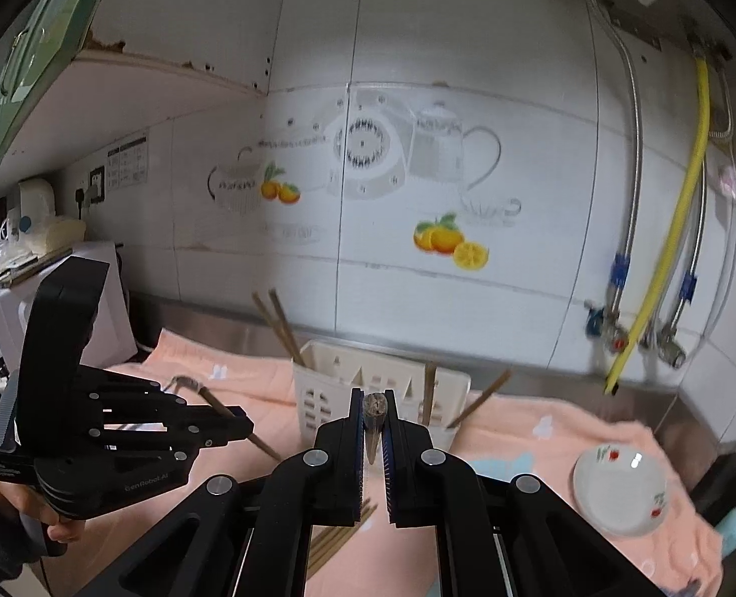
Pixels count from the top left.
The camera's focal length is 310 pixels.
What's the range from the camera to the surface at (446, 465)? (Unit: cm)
~6.9 cm

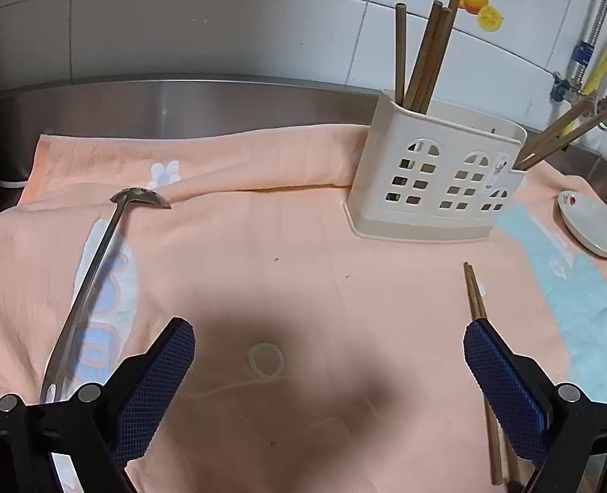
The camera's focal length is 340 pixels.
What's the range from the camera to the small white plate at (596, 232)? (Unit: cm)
~45.3 cm

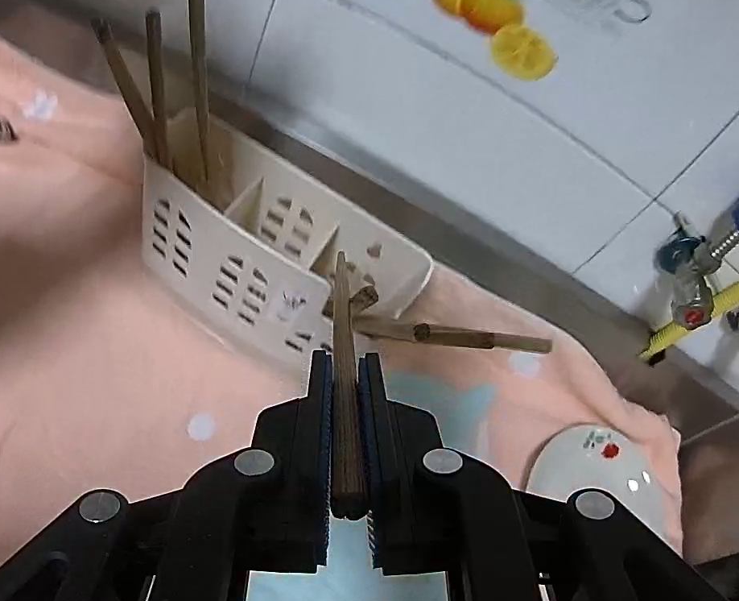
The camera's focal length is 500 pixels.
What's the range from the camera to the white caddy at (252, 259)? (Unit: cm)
~28.9 cm

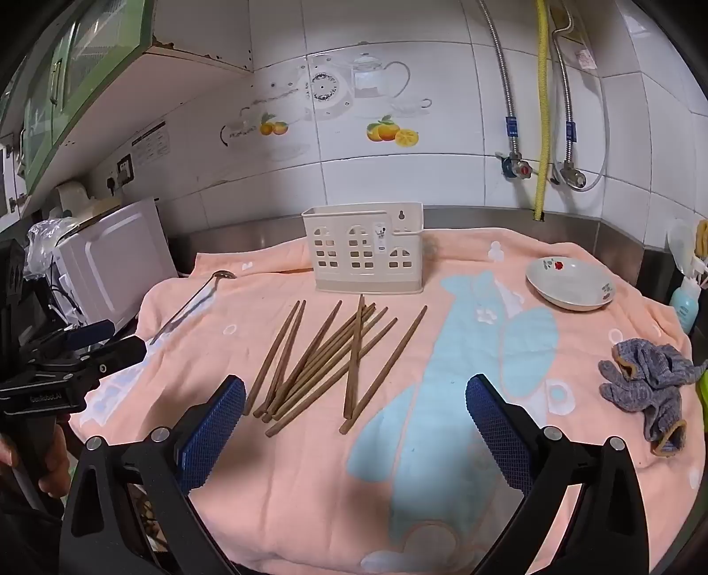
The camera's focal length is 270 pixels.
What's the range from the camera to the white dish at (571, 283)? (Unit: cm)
~39.5 cm

